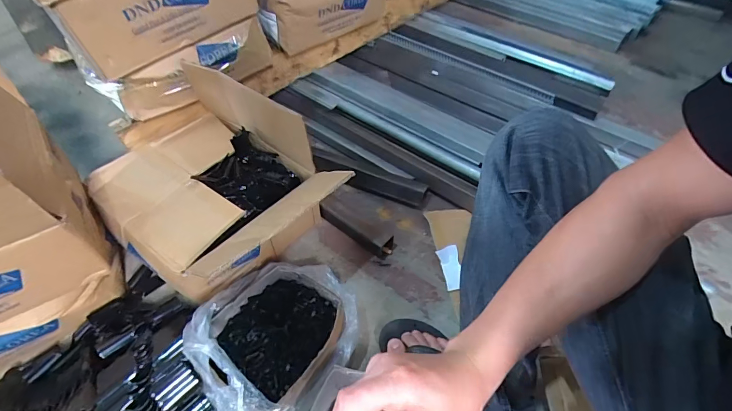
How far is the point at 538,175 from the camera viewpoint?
40.6cm

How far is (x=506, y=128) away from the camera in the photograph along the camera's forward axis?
438 mm

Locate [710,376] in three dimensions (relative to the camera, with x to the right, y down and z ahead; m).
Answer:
(0.295, 0.146, 0.328)

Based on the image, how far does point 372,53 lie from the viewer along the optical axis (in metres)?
1.118

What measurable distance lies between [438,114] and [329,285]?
0.520 metres

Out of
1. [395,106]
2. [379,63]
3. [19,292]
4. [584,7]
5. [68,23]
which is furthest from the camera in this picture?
[584,7]

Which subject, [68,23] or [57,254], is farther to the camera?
[68,23]

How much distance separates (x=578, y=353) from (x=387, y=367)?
259 millimetres

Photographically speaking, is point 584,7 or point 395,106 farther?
point 584,7

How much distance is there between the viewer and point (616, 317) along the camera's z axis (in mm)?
377

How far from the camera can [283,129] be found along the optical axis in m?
0.664

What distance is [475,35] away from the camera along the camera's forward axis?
1.140 m

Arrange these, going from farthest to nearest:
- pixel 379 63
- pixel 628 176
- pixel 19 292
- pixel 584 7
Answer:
pixel 584 7, pixel 379 63, pixel 19 292, pixel 628 176

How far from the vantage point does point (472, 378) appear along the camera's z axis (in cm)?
29.6

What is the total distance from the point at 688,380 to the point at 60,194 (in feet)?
2.470

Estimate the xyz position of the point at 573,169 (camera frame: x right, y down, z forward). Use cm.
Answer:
(21.7, -3.8, 40.2)

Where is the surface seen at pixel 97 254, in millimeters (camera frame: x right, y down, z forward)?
(-399, 73, 572)

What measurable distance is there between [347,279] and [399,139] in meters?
0.374

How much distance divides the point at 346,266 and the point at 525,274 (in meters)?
0.434

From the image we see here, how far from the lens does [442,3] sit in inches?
51.48

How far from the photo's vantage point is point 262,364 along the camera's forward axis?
558 millimetres

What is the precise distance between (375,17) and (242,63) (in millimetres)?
441

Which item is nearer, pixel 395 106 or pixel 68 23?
pixel 68 23
